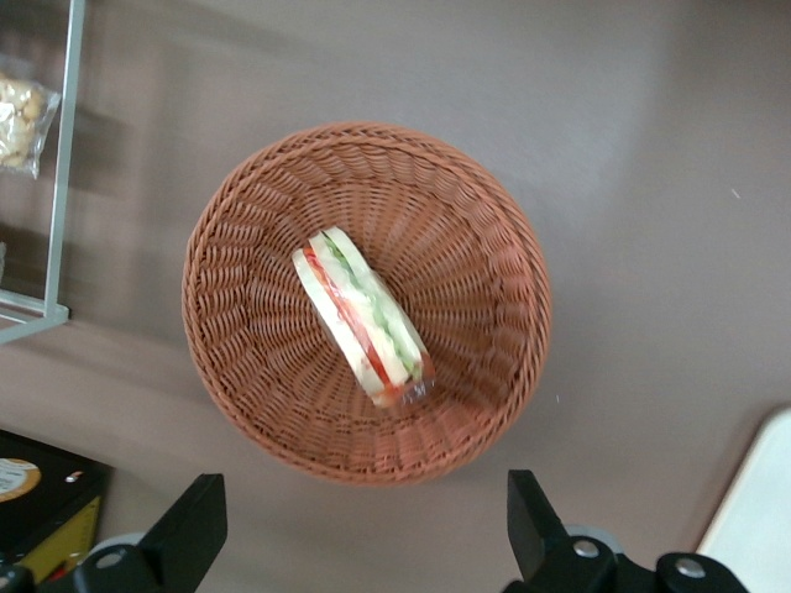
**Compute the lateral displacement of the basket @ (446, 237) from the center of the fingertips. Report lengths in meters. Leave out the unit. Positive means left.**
-0.054

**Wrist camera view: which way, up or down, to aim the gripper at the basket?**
up

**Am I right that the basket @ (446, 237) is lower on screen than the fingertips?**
no

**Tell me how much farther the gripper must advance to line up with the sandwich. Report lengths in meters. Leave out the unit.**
0.167

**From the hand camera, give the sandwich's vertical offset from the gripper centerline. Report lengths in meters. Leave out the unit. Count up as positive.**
0.004

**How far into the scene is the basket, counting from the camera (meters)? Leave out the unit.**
0.405

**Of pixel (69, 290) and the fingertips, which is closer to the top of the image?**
pixel (69, 290)

